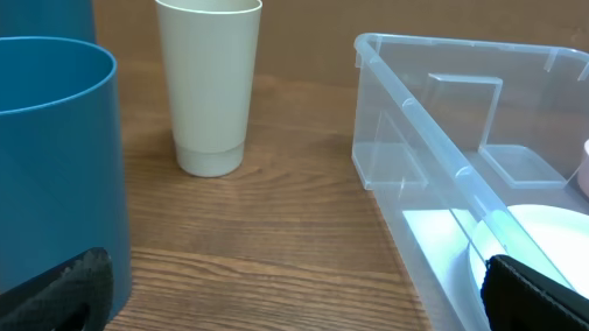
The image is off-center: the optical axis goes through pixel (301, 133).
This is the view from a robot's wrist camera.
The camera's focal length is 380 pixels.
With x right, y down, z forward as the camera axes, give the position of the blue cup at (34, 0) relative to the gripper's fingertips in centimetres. (-20.6, -13.7, 19.5)
